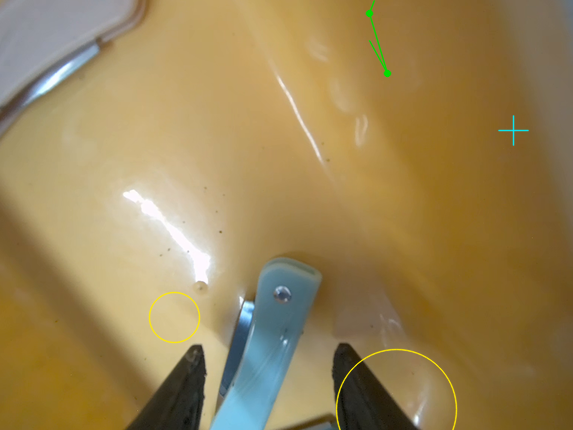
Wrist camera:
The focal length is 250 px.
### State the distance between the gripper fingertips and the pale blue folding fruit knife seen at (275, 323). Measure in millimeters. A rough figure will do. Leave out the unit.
13

